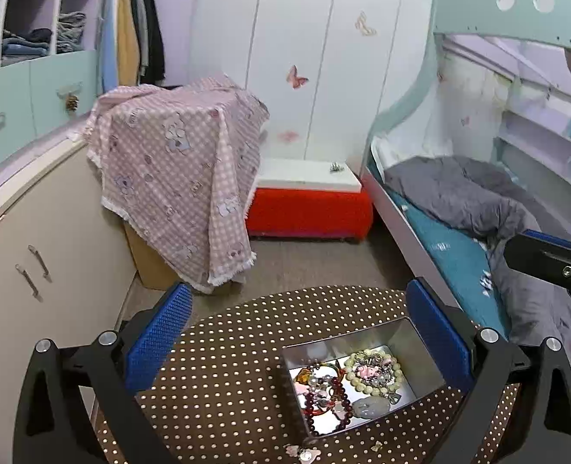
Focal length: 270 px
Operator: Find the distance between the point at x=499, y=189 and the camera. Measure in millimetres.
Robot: 1136
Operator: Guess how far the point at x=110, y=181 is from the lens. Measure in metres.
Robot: 0.774
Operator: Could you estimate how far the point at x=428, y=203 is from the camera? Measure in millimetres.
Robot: 1126
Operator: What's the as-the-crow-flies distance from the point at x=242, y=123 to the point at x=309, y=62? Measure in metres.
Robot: 0.592
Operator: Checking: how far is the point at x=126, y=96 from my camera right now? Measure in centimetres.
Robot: 75.2
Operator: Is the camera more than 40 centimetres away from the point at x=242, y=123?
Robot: Yes
